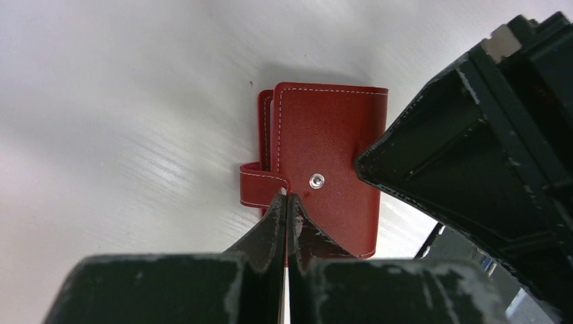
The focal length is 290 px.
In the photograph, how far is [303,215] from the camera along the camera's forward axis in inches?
4.30

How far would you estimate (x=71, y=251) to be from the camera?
0.16 meters

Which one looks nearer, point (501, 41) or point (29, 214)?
point (501, 41)

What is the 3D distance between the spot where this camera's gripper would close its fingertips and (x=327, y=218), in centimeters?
3.3

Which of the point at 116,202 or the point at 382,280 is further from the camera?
the point at 116,202

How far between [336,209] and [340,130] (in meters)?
0.05

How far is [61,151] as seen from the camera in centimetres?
14.6

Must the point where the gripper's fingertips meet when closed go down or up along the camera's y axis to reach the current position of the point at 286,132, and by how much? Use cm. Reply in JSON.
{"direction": "up", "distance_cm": 3.4}

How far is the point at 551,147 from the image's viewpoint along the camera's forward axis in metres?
0.08

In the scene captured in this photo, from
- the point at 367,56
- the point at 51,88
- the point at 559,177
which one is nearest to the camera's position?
the point at 559,177

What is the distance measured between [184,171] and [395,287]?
5.97 inches

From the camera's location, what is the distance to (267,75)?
165 mm

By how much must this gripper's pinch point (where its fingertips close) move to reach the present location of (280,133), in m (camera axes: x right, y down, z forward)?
(-0.003, -0.033, 0.002)

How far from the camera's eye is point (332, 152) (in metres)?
0.16

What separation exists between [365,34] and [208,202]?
13.8 centimetres

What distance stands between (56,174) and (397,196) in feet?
0.56

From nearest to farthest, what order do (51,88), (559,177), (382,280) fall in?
1. (382,280)
2. (559,177)
3. (51,88)

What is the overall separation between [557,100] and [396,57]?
121 millimetres

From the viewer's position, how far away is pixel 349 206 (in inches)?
6.72

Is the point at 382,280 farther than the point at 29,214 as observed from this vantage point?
No

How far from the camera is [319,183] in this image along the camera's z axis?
6.40 inches

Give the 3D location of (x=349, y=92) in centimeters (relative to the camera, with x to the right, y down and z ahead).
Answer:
(3.1, -3.7, 15.5)

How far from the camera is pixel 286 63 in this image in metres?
0.17

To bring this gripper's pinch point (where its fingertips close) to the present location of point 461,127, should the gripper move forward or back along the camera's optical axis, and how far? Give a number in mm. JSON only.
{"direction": "back", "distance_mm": 42}

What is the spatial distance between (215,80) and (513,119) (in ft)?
0.44

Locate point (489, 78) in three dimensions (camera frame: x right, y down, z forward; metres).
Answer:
(0.060, -0.025, 0.087)

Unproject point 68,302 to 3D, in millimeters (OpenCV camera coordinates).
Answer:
(-23, 15, 30)
